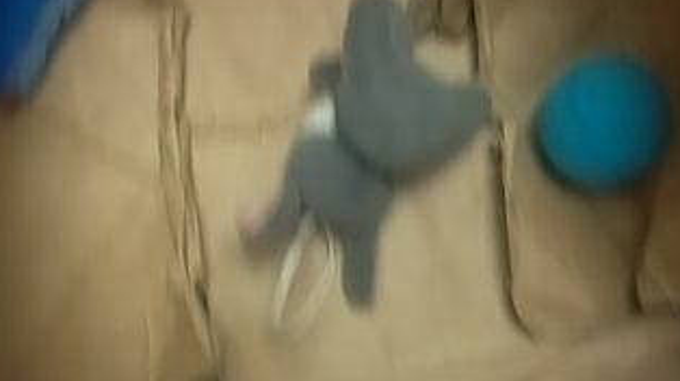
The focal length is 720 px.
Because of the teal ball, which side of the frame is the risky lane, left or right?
right
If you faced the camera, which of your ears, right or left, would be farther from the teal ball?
right
